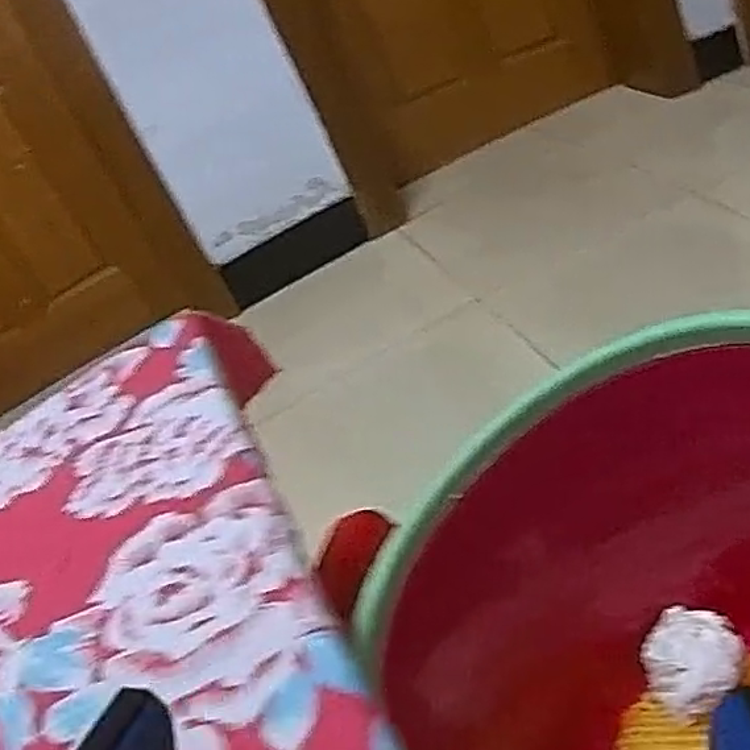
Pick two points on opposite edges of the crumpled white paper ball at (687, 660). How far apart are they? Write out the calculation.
True size ≈ 5.9 cm
Endpoints: (650, 694), (729, 623)
Size in pixels = √((729 - 650)² + (694 - 623)²) = 106 px
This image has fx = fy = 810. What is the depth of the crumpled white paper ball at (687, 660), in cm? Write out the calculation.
Depth = focal length · true size / size in pixels = 810 · 5.9 / 106 = 45.1 cm
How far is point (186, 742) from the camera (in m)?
0.247
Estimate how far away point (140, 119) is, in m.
1.503
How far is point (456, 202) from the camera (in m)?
1.834
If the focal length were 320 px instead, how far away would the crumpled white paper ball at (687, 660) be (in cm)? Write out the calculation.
Depth = focal length · true size / size in pixels = 320 · 5.9 / 106 = 17.8 cm
